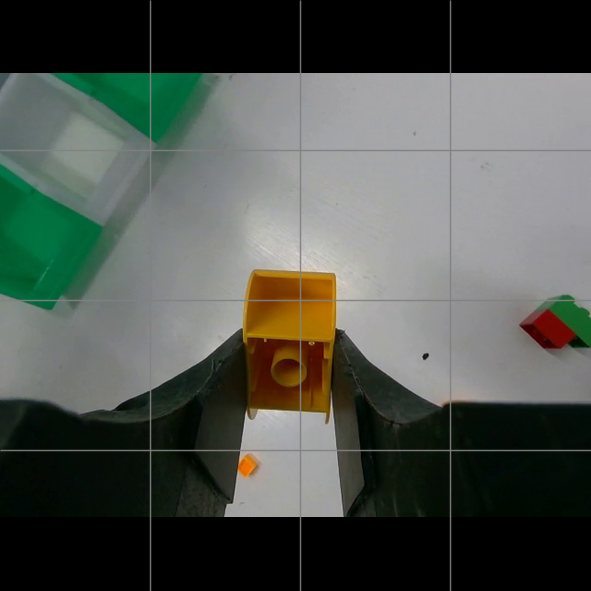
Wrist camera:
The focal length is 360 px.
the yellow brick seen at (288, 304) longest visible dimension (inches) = 2
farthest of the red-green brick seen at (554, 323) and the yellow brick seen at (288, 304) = red-green brick
